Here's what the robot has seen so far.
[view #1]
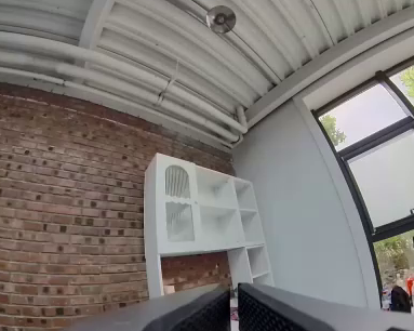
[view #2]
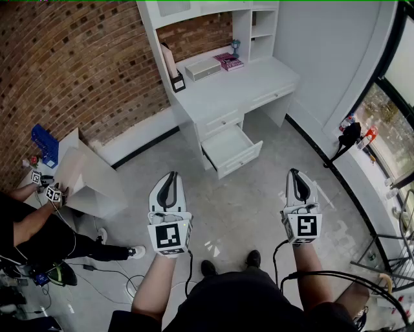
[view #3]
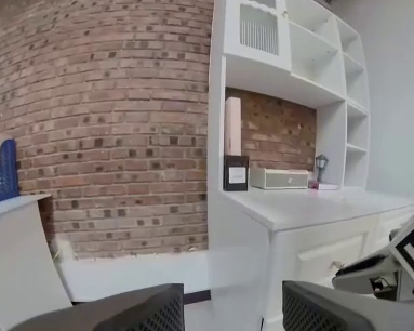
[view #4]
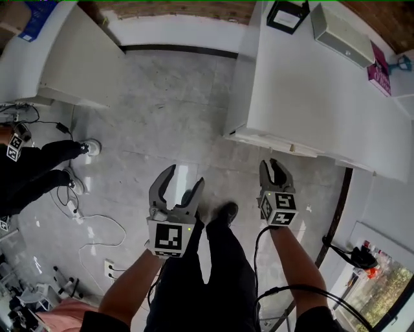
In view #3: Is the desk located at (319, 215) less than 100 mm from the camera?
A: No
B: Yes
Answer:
A
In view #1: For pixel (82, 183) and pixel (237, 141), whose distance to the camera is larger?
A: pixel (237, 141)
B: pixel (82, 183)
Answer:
A
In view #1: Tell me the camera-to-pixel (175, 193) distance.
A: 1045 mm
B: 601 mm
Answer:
A
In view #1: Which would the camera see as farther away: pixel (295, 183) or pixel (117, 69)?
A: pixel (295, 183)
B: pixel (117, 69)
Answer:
A
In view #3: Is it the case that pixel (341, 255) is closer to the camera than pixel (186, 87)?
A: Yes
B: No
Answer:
A
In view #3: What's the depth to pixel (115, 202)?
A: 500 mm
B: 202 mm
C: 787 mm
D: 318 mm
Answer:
C
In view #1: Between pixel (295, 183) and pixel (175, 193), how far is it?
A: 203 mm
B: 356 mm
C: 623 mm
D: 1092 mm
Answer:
D
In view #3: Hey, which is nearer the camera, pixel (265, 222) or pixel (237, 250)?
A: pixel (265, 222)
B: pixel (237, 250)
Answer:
A
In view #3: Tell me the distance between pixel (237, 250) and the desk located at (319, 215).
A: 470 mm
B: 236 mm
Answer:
B
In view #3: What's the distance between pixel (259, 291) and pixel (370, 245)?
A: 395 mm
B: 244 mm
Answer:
A
